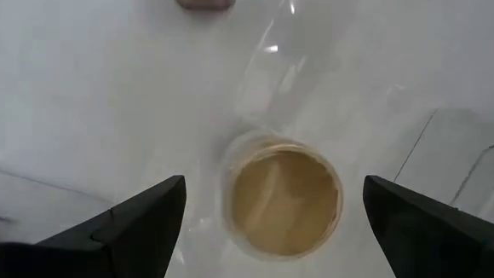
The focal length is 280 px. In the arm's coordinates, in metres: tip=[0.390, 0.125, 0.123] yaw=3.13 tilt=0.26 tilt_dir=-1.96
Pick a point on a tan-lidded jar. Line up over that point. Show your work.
Tan-lidded jar: pixel (283, 191)
Going straight down, the gripper lands at: (270, 178)
Error right in the picture ≈ 0.006 m
Error up in the picture ≈ -0.006 m
Picture right, in the arm's axes = (cos(yaw), sin(yaw)) = (cos(3.13), sin(3.13)) = (-1.000, 0.012)
Picture up, in the arm's axes = (-sin(yaw), cos(yaw)) = (-0.012, -1.000)
Move = error right × picture right + error up × picture up = 0.006 × (-1.000, 0.012) + (-0.006) × (-0.012, -1.000) = (-0.006, 0.006) m
Goal = tip + move = (0.390, 0.125) + (-0.006, 0.006) = (0.384, 0.131) m
Length of the move = √((-0.006)² + 0.006²) = 0.008 m
Lined up before moving (within 0.02 m)? 0.008 < 0.02, so yes
